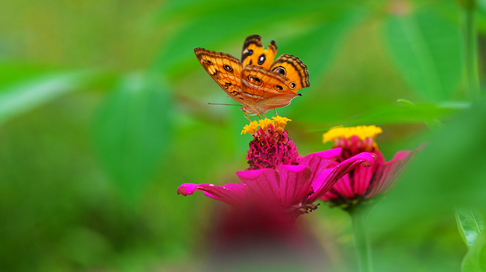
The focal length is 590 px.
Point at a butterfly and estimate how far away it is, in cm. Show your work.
Position in the image: (256, 75)
Edge pixels: (197, 59), (308, 86)
Apparent size = √((308 - 197)² + (86 - 59)²) = 114 px
True size ≈ 5.0 cm
Depth = focal length · true size / apparent size = 590 · 5.0 / 114 = 25.9 cm
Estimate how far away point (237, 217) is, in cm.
13.6
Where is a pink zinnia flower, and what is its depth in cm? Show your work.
Position in the image: (280, 172)
Edge pixels: (179, 186), (373, 160)
Apparent size = √((373 - 179)² + (186 - 160)²) = 196 px
True size ≈ 6.3 cm
Depth = focal length · true size / apparent size = 590 · 6.3 / 196 = 19.0 cm
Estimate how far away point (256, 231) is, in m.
0.134
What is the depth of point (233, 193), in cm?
18.4
